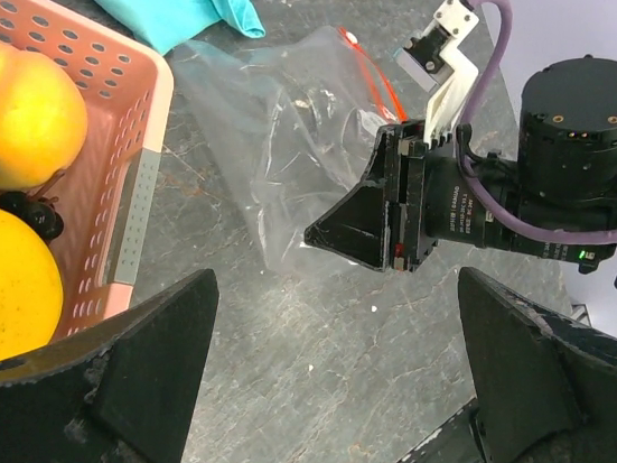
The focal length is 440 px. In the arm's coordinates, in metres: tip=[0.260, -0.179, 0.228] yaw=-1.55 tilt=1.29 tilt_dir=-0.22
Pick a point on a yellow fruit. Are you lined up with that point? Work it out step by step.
Yellow fruit: pixel (33, 121)
Where the gripper would land if lowered straight down: (141, 321)
Error right in the picture: about -0.089 m
Error up in the picture: about 0.090 m
Picture right, in the arm's axes = (cos(yaw), sin(yaw)) = (cos(-1.55), sin(-1.55)) = (0.021, -1.000)
Picture up, in the arm's axes = (-sin(yaw), cos(yaw)) = (1.000, 0.021)
Move = error right * picture right + error up * picture up = -0.089 * (0.021, -1.000) + 0.090 * (1.000, 0.021) = (0.088, 0.091) m
New position = tip + move = (0.260, -0.179) + (0.088, 0.091) = (0.348, -0.088) m
Length of the move = sqrt(0.088^2 + 0.091^2) = 0.127 m
Lined up (within 0.02 m)? 0.127 >= 0.02, so no
